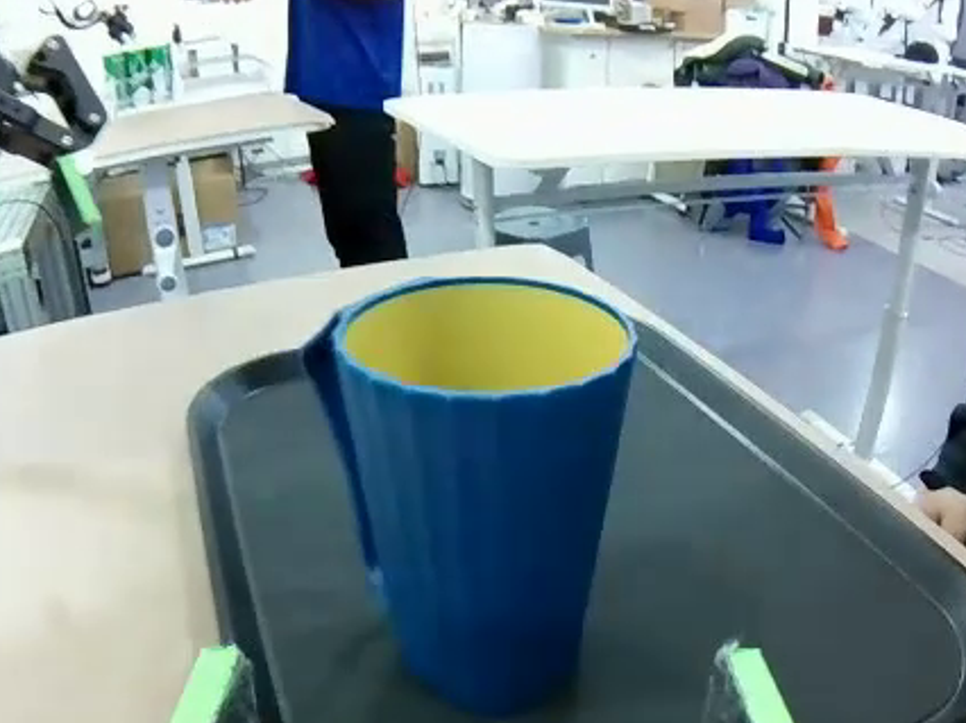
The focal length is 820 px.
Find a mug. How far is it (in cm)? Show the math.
Pixel: (452, 347)
Edges: (410, 667), (484, 280)
Span in the image = √((484 - 410)² + (667 - 280)²) = 394 px
Real span ≈ 12.7 cm
Distance from the camera = focal length × real span / span in the image = 820 × 12.7 / 394 = 26.4 cm
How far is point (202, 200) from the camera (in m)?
3.10
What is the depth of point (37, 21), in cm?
274.4
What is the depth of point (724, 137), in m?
1.10
